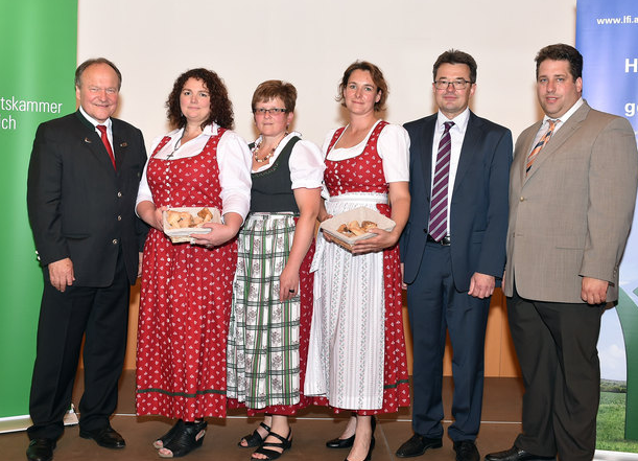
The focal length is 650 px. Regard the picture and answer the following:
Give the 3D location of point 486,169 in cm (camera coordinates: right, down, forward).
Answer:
(82, -30, 317)

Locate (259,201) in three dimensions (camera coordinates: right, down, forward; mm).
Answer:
(-293, -144, 3189)

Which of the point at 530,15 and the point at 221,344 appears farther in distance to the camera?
the point at 530,15

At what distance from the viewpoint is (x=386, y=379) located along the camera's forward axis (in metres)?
3.15

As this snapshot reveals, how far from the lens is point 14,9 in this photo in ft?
11.4

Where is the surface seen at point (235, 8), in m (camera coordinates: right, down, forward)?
(-0.64, -1.70, 4.96)

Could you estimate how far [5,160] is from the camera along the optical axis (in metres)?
3.50

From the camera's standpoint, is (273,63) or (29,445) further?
(273,63)

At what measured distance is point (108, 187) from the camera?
3251 mm

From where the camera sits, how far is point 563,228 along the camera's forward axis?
9.66 feet

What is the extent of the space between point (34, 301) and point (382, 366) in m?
1.98

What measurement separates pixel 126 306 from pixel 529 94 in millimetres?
3466

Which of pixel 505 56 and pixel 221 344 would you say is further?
pixel 505 56

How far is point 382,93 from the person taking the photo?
3.22 meters

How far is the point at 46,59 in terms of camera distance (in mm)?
3579

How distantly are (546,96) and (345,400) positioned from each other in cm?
172

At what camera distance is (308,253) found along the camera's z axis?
127 inches

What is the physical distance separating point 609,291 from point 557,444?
0.78m

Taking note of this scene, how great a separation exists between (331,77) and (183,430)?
2891mm

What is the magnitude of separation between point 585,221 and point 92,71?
8.19ft

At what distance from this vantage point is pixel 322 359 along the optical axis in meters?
3.19
